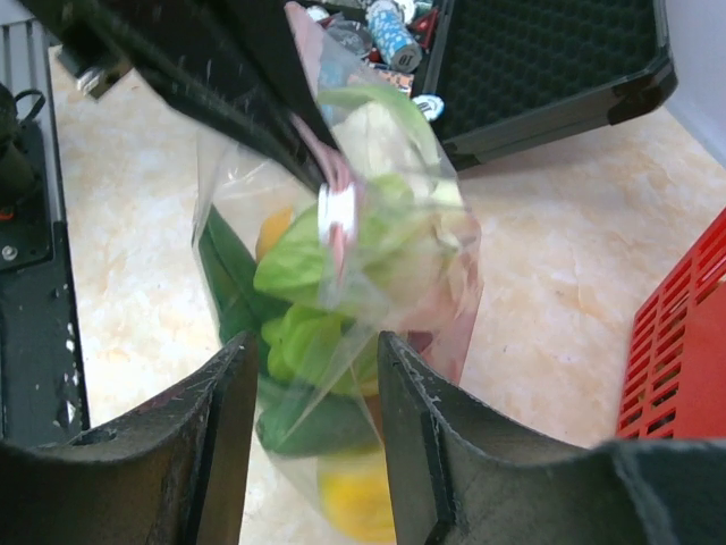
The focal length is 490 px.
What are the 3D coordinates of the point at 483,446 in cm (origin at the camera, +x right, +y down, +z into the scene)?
(1.7, 2.5, 7.1)

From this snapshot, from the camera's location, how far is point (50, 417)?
0.39m

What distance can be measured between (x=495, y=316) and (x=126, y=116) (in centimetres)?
47.8

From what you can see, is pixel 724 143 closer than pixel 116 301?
No

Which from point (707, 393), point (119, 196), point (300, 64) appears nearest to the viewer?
point (300, 64)

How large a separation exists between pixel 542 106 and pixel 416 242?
28.8cm

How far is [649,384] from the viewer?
37.2 cm

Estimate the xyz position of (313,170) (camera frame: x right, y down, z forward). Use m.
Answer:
(-0.016, -0.033, 0.158)

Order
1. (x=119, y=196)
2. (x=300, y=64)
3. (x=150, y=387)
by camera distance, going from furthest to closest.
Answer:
(x=119, y=196) > (x=150, y=387) > (x=300, y=64)

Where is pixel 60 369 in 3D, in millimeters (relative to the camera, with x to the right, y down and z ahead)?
(-266, 85, 412)

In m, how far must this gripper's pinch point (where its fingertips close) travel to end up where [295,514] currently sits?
0.28

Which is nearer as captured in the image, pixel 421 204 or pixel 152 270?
pixel 421 204

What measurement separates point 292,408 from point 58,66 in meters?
0.62

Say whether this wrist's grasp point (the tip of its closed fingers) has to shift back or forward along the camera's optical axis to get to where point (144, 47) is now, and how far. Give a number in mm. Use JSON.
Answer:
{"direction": "back", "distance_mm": 29}

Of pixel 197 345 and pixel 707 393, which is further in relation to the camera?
pixel 197 345

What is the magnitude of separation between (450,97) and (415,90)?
3.8cm

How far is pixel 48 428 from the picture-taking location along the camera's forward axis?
386 mm

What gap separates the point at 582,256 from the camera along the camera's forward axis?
1.660ft

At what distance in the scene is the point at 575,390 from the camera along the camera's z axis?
436 mm

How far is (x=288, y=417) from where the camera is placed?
0.22 m

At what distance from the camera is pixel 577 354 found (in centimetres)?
45.2

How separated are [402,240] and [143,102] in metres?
0.52

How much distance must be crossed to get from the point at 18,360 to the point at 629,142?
0.68 m

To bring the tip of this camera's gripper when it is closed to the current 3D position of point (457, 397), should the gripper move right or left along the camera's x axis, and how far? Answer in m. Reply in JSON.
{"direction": "right", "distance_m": 0.032}

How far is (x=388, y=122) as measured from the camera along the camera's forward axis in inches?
8.13

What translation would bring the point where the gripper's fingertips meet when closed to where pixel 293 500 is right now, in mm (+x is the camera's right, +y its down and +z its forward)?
(-41, 155, 228)

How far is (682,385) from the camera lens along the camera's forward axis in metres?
0.32
